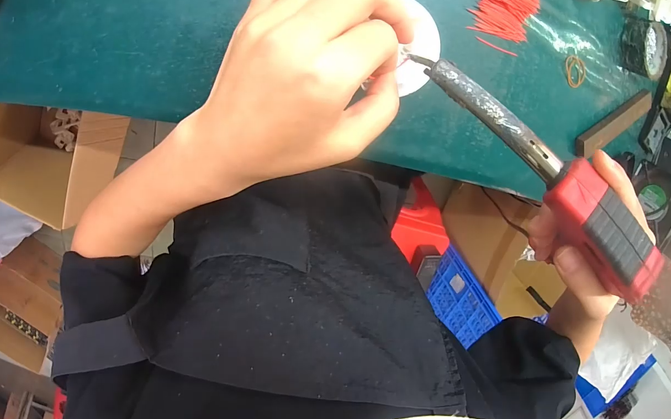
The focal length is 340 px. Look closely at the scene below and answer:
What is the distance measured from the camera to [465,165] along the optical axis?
324 millimetres

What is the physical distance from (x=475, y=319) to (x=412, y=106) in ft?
2.863

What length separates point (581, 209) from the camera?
0.128m

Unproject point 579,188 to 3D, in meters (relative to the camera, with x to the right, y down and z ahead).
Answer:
(0.114, -0.008, 0.128)

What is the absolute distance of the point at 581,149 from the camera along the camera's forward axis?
336 mm

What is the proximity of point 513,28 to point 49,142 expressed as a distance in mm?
1220

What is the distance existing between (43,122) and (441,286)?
1431 millimetres

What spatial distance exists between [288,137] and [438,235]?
76.9cm

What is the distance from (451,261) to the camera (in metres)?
1.106

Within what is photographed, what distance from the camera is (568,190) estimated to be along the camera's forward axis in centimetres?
13.0

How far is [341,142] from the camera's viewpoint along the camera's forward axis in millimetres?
159

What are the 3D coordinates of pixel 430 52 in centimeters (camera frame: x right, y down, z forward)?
(6.2, -9.9, 19.4)

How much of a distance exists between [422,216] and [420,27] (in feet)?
2.454

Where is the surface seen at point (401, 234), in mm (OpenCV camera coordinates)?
(172, 65, 871)

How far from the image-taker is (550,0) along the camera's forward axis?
0.798 feet

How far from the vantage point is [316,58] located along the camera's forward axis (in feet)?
0.390

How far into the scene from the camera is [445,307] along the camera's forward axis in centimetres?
108.9
